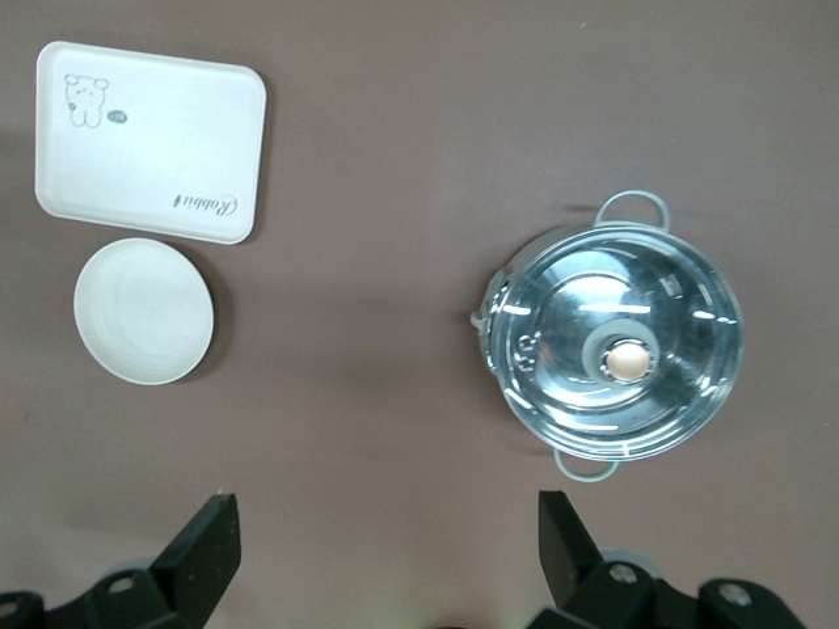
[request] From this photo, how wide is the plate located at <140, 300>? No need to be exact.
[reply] 0.20 metres.
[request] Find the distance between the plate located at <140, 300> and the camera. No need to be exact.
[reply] 0.70 metres.
